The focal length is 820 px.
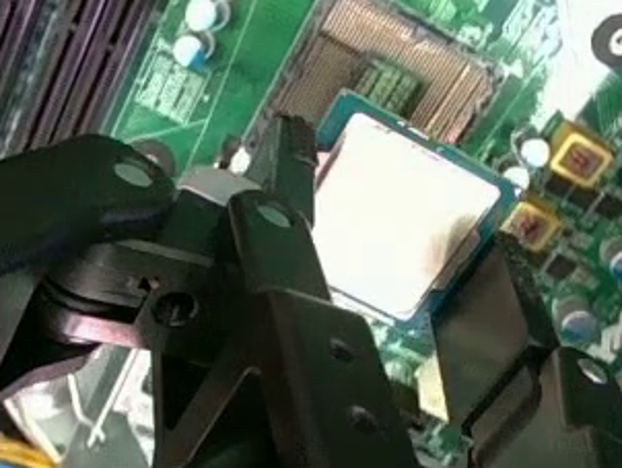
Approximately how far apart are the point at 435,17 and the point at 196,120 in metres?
0.056

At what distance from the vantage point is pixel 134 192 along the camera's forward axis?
0.104 m

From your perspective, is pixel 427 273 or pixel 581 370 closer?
pixel 581 370

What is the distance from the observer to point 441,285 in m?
0.155

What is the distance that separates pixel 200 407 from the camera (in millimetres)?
99

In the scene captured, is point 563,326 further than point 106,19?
Yes

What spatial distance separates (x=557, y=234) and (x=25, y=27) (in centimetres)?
12.6

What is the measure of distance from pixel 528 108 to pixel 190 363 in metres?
0.102

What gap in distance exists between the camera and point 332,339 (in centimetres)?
8.8

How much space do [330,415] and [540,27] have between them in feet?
0.391

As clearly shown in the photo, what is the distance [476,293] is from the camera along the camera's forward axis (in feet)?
0.485

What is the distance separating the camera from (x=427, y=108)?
0.579ft

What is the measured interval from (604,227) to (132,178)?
0.124 metres

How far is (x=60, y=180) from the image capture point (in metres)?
0.099

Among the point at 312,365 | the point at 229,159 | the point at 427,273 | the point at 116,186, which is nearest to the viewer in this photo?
the point at 312,365

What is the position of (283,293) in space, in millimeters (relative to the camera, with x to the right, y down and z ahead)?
(-3, 7, 93)

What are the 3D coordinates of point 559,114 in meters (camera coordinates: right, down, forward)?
(0.054, -0.026, 0.178)

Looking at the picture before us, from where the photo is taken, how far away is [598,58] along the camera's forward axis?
171 millimetres

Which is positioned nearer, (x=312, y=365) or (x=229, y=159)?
(x=312, y=365)

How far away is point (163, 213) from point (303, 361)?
34 millimetres

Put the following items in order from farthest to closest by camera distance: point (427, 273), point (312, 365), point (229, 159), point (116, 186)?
point (229, 159) > point (427, 273) > point (116, 186) > point (312, 365)

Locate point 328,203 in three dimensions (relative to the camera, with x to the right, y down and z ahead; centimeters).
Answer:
(0.3, -0.5, 14.9)

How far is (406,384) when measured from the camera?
0.213 meters
